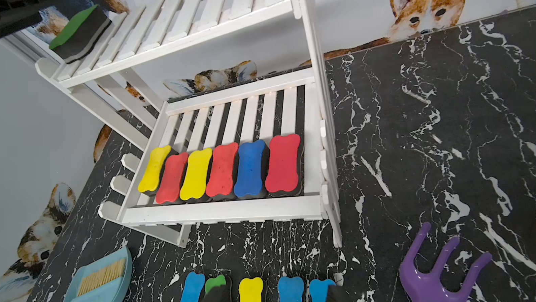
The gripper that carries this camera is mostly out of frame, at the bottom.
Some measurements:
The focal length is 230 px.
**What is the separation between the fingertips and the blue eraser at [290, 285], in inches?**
My estimate: 9.8 inches.

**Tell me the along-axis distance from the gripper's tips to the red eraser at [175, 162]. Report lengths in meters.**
Roughly 0.224 meters.

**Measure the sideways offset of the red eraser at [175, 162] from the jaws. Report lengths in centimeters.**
Estimate: 14.5 centimeters left.

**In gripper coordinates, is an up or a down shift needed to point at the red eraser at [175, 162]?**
In the tool frame, the vertical direction toward the red eraser at [175, 162] is down.

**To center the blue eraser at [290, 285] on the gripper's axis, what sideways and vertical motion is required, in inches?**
The gripper should go 0.7 inches right and 7.6 inches down.

